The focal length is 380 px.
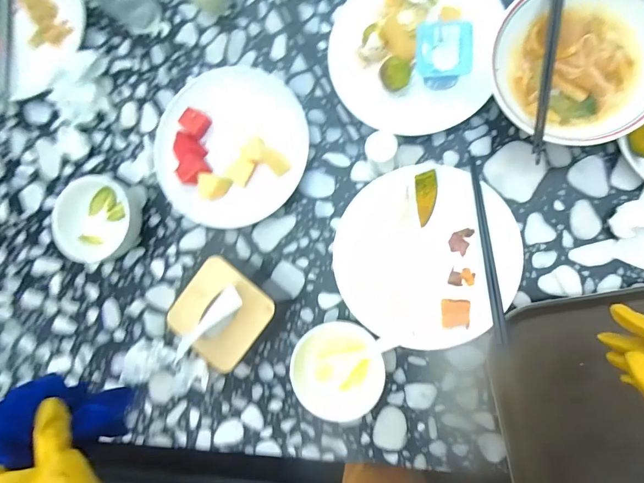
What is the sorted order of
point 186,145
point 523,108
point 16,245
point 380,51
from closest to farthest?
point 523,108, point 380,51, point 186,145, point 16,245

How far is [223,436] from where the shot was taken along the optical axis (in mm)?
535

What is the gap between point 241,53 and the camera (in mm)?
560

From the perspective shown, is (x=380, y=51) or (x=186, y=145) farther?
(x=186, y=145)

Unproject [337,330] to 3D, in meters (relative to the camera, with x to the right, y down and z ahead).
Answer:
(0.021, 0.112, 0.474)

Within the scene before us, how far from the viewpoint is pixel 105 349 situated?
0.577m

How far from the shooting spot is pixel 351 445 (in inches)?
19.58

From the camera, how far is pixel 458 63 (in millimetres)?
425

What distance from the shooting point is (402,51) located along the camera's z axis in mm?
486

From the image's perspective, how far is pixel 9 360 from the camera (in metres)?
0.615

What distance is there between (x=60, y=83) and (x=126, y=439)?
0.531 meters

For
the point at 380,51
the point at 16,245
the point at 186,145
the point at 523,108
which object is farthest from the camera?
the point at 16,245

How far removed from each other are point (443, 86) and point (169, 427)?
60.1 cm

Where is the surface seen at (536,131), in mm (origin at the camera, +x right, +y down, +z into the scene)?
(238, -122, 406)

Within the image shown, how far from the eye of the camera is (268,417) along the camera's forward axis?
1.717ft

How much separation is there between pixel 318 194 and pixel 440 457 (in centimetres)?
37.8

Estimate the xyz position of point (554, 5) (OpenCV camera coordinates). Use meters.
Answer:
(0.257, -0.260, 0.404)

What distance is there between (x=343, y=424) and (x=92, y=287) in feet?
1.408

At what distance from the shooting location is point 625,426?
0.434 metres

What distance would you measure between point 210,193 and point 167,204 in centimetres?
8.0

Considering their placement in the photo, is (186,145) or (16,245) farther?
(16,245)

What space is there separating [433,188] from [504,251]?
114 millimetres

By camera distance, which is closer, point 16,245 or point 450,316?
point 450,316
